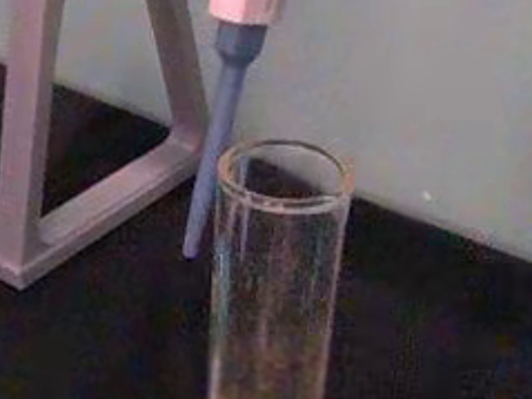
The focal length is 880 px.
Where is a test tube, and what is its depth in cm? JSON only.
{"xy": [277, 335], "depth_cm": 11.5}
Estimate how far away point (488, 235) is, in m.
0.47
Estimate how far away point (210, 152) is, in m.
0.33
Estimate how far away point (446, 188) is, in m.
0.48
